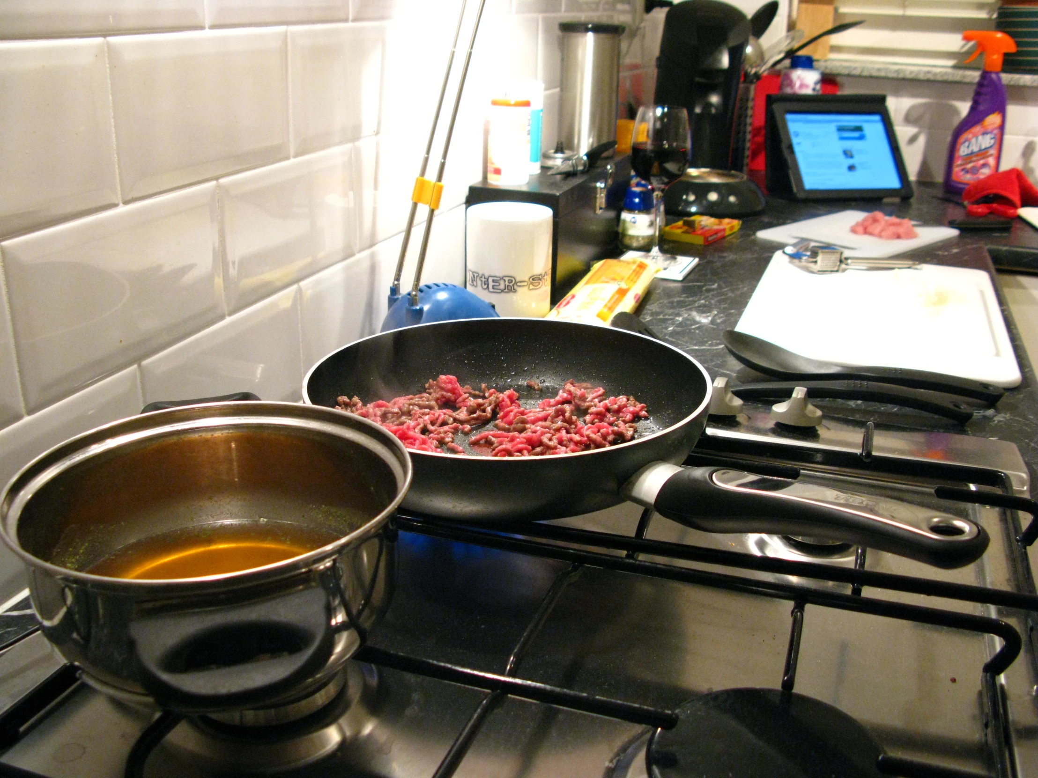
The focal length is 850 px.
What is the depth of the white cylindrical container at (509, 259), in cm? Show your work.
Edges: (508, 201), (507, 317)
Actual span ≈ 14.8 cm
Apparent span = √((508 − 507)² + (317 − 201)²) = 116 px
Depth = focal length × actual span ÷ apparent span = 850 × 14.8 ÷ 116 = 108.4 cm
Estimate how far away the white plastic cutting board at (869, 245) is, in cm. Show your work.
Edges: (756, 236), (958, 231)
Actual span ≈ 38.8 cm
Apparent span = √((958 − 756)² + (236 − 231)²) = 202 px
Depth = focal length × actual span ÷ apparent span = 850 × 38.8 ÷ 202 = 163.3 cm
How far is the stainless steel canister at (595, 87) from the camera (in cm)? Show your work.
Edges: (589, 22), (587, 151)
Actual span ≈ 22.6 cm
Apparent span = √((589 − 587)² + (151 − 22)²) = 129 px
Depth = focal length × actual span ÷ apparent span = 850 × 22.6 ÷ 129 = 148.9 cm
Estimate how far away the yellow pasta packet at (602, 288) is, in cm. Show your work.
Edges: (546, 318), (657, 268)
Actual span ≈ 17.2 cm
Apparent span = √((657 − 546)² + (318 − 268)²) = 122 px
Depth = focal length × actual span ÷ apparent span = 850 × 17.2 ÷ 122 = 119.8 cm
